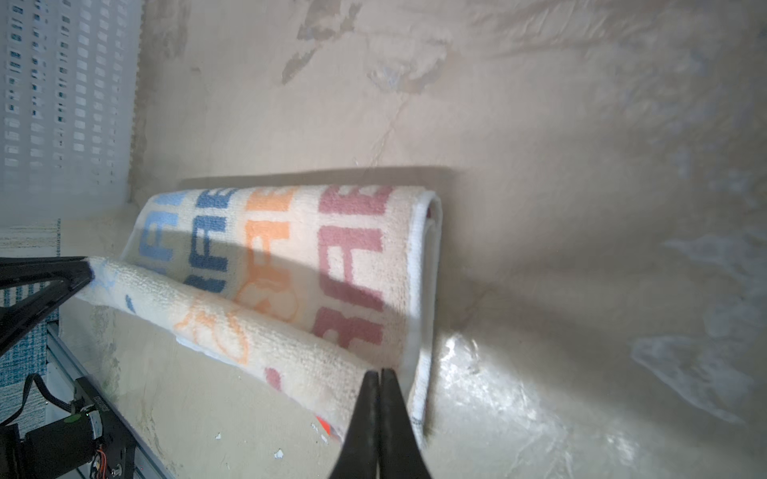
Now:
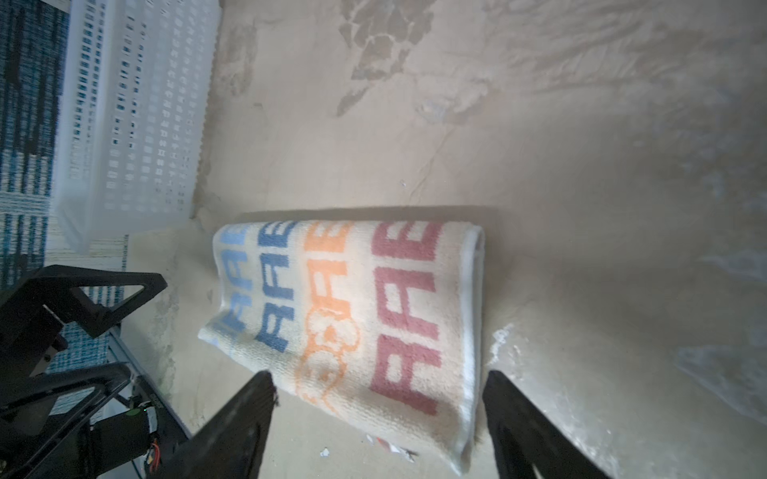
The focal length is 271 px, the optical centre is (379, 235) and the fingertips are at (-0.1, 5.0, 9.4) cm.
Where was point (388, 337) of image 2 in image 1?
[328, 311]
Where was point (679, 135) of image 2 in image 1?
[647, 105]
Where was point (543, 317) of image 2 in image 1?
[501, 309]
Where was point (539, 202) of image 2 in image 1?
[499, 181]
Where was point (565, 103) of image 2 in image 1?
[528, 68]
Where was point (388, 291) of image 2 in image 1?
[332, 257]
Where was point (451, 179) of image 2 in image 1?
[407, 155]
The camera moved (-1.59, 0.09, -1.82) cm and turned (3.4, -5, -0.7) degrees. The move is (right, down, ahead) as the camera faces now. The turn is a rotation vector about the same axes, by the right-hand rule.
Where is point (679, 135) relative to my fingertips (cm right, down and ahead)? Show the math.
Same point in image 1: (647, 105)
Lens distortion: small
Without the rotation = (647, 105) rotated by (-3.4, 5, 0.7) degrees = (691, 116)
Disparity in y = 116 - 135 = -19 px
Pixels from centre = 116 - 235 = -119 px
Depth = (focal length · move down - pixels from centre · move ahead) / disparity = (271 · 0.09 - (-119) · (-1.82)) / (-19) = (24.39 - 216.58) / (-19) = -192.19 / (-19) = 10.1 cm
Right of the camera ≈ 11.3 cm
Down from the camera ≈ -3.6 cm
From the fingertips = (right, down, depth) - fingertips = (11.3, -3.6, 10.1) - (-0.1, 5.0, 9.4) = (11.4, -8.6, 0.7) cm
Between the fingers? no
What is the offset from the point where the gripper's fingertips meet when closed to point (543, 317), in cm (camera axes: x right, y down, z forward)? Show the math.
Same point in image 1: (501, 309)
Lens distortion: small
Without the rotation = (501, 309) rotated by (-3.4, 5, 0.7) degrees = (532, 332)
Disparity in y = 332 - 317 = 15 px
Pixels from centre = 332 - 235 = 97 px
Depth = (focal length · move down - pixels from centre · move ahead) / disparity = (271 · 0.09 - 97 · (-1.82)) / 15 = (24.39 - (-176.54)) / 15 = 200.93 / 15 = 13.4 cm
Right of the camera ≈ 8.2 cm
Down from the camera ≈ 3.8 cm
From the fingertips = (right, down, depth) - fingertips = (8.2, 3.8, 13.4) - (-0.1, 5.0, 9.4) = (8.3, -1.2, 4.0) cm
Between the fingers? no
